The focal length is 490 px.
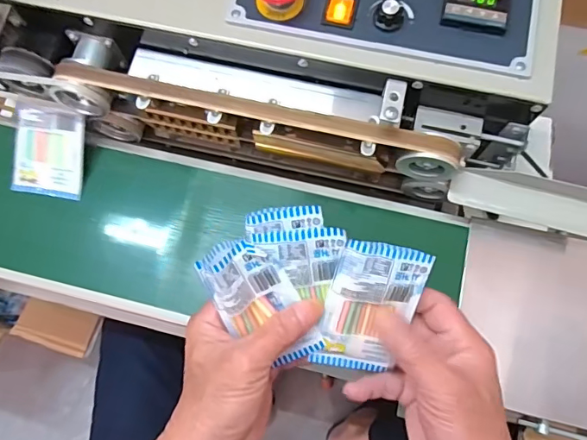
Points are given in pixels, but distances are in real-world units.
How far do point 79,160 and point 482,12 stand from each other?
1.180 feet

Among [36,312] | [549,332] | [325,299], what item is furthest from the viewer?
[36,312]

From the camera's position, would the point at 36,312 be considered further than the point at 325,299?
Yes

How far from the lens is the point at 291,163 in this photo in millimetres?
469

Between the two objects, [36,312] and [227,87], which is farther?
[36,312]

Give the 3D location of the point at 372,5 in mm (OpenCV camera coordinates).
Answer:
(60, -163, 372)

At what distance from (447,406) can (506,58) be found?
0.249 meters

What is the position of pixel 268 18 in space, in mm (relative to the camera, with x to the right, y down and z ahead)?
(-20, -156, 376)

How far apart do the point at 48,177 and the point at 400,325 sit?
34.1 centimetres

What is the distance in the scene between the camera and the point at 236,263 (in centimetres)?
33.1

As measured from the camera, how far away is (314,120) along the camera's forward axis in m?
0.382

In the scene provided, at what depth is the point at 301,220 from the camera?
335 mm

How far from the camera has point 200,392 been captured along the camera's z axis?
325 millimetres

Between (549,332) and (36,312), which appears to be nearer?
(549,332)

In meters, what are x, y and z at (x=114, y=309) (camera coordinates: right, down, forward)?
(-0.237, 0.117, 0.643)

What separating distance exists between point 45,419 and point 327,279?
0.901 meters

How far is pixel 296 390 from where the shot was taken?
40.36 inches

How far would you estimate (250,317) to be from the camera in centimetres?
35.1

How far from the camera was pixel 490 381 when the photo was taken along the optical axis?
33.3cm

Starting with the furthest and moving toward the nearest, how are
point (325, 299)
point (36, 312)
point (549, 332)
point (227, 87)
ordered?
point (36, 312) > point (549, 332) > point (227, 87) > point (325, 299)

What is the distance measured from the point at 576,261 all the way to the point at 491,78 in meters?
0.191

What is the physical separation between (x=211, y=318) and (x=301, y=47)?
0.215 meters

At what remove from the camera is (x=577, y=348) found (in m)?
0.435
